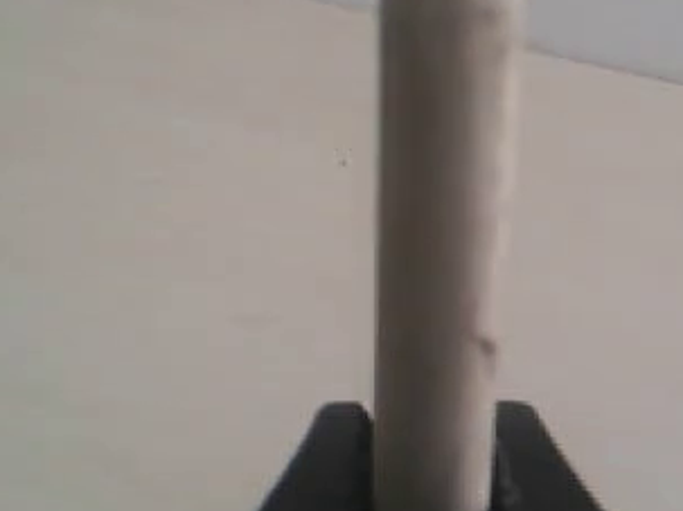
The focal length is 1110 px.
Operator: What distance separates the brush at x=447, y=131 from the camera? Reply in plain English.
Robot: 7.9 centimetres.
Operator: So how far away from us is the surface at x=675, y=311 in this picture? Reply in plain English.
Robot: Somewhere near 41.1 centimetres.
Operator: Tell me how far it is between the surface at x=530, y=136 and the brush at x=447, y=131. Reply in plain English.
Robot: I'd say 40.8 centimetres.
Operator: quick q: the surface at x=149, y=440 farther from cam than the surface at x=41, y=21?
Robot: no
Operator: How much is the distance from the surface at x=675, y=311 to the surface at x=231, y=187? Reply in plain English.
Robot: It comes to 17.2 centimetres.
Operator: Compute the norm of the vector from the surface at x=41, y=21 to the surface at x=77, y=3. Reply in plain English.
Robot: ~2.2 centimetres
